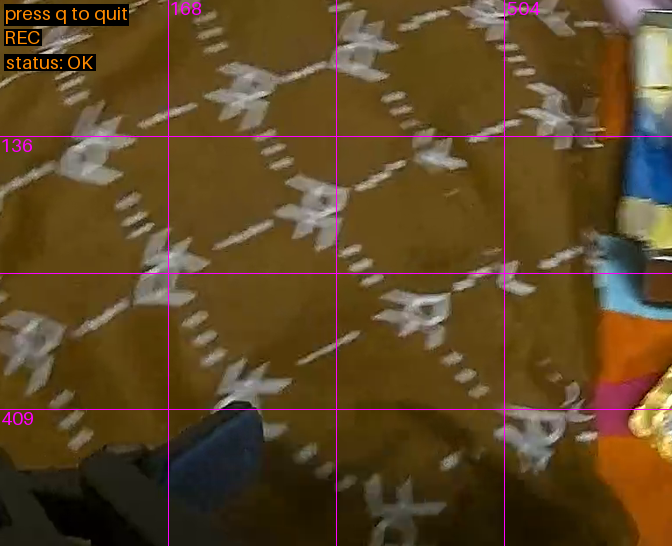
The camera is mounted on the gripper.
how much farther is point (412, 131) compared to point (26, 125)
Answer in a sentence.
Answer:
It's 1.8 inches farther away.
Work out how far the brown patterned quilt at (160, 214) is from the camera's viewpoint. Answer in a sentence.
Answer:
The camera is 11.0 inches from the brown patterned quilt at (160, 214).
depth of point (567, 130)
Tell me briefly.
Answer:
12.4 inches from the camera.
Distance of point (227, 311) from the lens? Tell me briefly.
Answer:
Looks like 10.2 inches.
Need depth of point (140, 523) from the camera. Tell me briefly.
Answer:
3.1 inches from the camera.
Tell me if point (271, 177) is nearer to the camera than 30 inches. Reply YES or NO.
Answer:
YES
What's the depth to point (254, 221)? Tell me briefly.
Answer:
11.3 inches or so.
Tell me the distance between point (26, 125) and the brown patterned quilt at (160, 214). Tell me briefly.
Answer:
Somewhere around 3.2 inches.
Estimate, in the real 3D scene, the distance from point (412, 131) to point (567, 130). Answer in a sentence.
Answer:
It comes to 3.2 inches.
